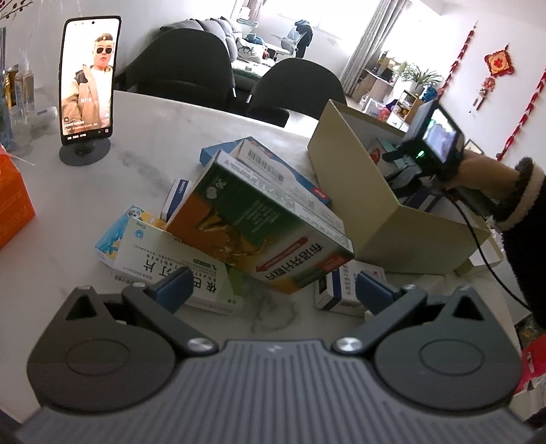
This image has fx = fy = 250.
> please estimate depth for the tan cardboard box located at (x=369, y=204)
Roughly 27.9 cm.
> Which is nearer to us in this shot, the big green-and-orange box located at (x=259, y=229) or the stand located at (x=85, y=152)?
the big green-and-orange box
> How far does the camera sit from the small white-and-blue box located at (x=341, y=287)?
Close to 24.9 cm.
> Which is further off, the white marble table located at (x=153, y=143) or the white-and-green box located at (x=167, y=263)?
The farther one is the white marble table.
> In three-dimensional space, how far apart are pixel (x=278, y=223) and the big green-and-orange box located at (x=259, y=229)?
The distance is about 1.6 cm.
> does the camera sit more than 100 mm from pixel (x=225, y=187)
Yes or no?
yes
